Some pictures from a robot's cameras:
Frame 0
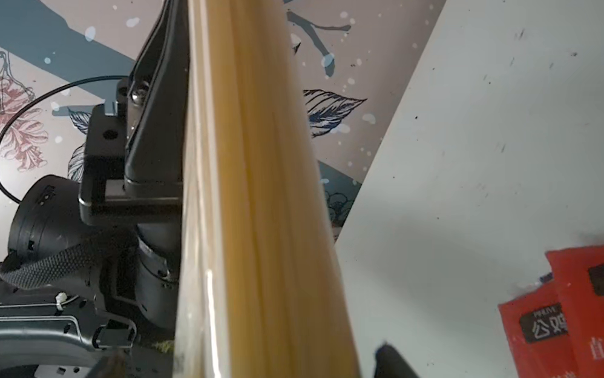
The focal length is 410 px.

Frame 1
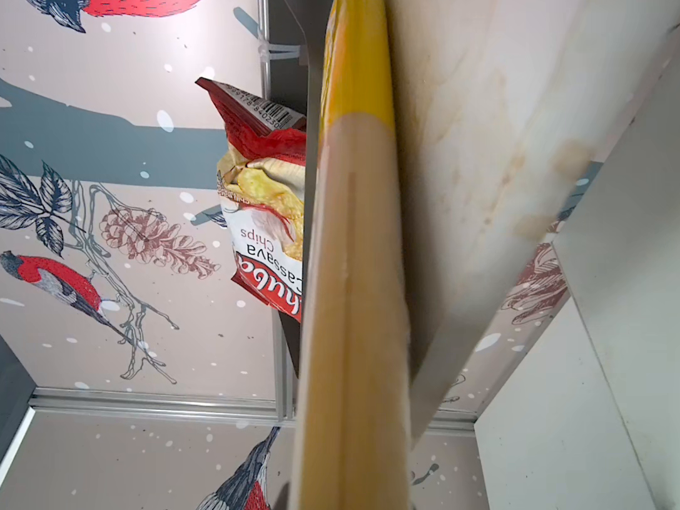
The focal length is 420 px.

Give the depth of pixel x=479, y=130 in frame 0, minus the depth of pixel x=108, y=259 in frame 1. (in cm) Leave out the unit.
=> -11.6
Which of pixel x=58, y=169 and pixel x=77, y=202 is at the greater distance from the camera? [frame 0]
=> pixel x=58, y=169
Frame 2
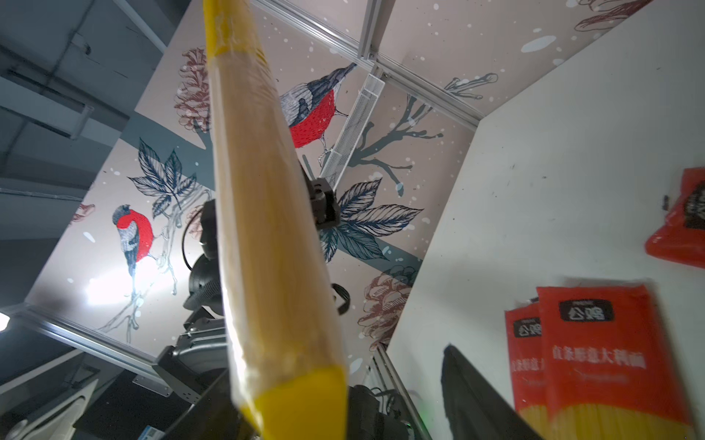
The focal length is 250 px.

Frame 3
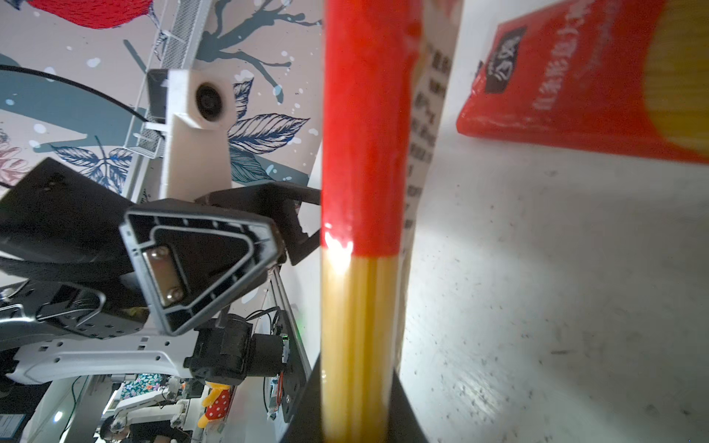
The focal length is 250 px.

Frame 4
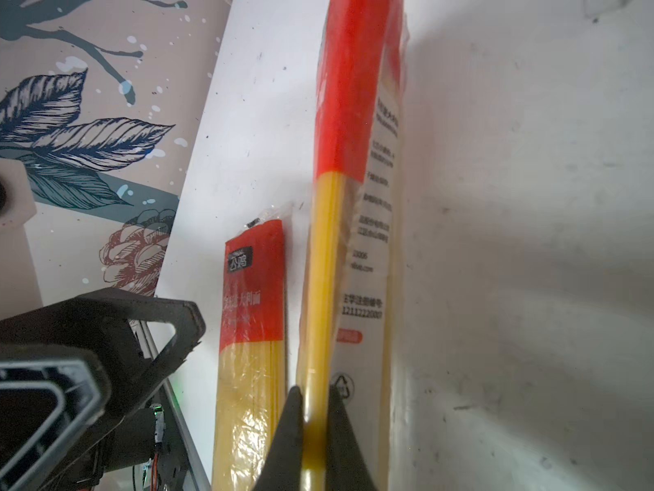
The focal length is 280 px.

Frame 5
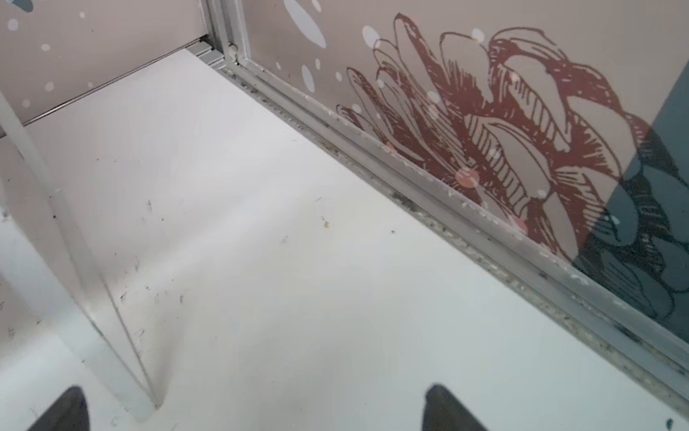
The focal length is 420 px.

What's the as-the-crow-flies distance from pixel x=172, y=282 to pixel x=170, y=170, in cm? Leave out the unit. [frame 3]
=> 7.0
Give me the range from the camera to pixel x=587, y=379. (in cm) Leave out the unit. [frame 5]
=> 24.8
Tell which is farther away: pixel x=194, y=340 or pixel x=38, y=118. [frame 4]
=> pixel x=38, y=118
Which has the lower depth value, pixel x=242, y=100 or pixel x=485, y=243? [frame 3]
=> pixel x=485, y=243
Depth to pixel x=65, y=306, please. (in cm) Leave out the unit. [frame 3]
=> 20.2
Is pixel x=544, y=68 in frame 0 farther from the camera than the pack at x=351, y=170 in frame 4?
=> yes
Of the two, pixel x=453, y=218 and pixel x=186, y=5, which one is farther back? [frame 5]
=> pixel x=186, y=5
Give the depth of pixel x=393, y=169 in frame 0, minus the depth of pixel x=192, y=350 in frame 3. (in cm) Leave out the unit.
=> 31.2
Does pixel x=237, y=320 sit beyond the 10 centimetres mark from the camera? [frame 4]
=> yes
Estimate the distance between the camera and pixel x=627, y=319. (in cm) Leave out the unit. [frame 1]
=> 26.3
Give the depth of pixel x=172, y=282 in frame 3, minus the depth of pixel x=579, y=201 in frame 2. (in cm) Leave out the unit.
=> -20.6
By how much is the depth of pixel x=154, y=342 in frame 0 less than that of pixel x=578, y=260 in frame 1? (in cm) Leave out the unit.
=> 5.8
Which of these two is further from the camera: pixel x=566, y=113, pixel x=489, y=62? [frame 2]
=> pixel x=489, y=62
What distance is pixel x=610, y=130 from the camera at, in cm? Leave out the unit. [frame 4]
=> 11.8
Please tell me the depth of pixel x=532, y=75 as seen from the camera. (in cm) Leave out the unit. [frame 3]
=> 15.1
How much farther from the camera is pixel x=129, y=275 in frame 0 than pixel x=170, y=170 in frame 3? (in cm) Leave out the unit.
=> 8.8
